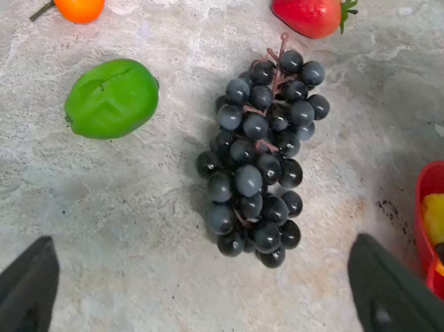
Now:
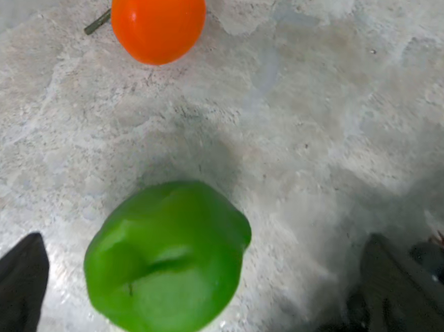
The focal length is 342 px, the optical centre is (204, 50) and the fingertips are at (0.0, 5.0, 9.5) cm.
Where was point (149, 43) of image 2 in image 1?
[79, 3]
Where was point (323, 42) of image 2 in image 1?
[169, 14]
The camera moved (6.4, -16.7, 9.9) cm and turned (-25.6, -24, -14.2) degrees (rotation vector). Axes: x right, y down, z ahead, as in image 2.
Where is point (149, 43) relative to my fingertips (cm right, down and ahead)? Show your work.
Same point in image 1: (79, 3)
Lens distortion: small
With the camera's turn undone = (79, 3) rotated by (25.6, 24, 14.2) degrees = (258, -185)
Shift in y = -185 - 43 = -228 px
Pixels from centre = -185 - 50 = -235 px
Depth = (focal length × move down - pixels from centre × move ahead) / shift = (342 × (-16.7) - (-235) × 9.9) / (-228) = (-5711.4 - (-2326.5)) / (-228) = -3384.9 / (-228) = 14.8 cm
Right of the camera = (x - centre x) × depth / focal length = (149 - 204) × 14.8 / 342 = -2.4 cm
Down from the camera = (y - centre y) × depth / focal length = (43 - 50) × 14.8 / 342 = -0.3 cm
From the fingertips = (right, down, depth) - fingertips = (-2.4, -0.3, 14.8) - (0.0, 5.0, 9.5) = (-2.4, -5.3, 5.3) cm
Is that point where the fingertips would close? no
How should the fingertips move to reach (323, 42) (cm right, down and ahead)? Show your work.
Same point in image 1: (169, 14)
Lens distortion: small
With the camera's turn undone = (169, 14) rotated by (25.6, 24, 14.2) degrees = (360, -158)
Shift in y = -158 - 42 = -200 px
Pixels from centre = -158 - 50 = -208 px
Depth = (focal length × move down - pixels from centre × move ahead) / shift = (342 × (-16.7) - (-208) × 9.9) / (-200) = (-5711.4 - (-2059.2)) / (-200) = -3652.2 / (-200) = 18.3 cm
Right of the camera = (x - centre x) × depth / focal length = (323 - 204) × 18.3 / 342 = 6.4 cm
Down from the camera = (y - centre y) × depth / focal length = (42 - 50) × 18.3 / 342 = -0.4 cm
From the fingertips = (right, down, depth) - fingertips = (6.4, -0.4, 18.3) - (0.0, 5.0, 9.5) = (6.4, -5.4, 8.8) cm
Is that point where the fingertips would close? no
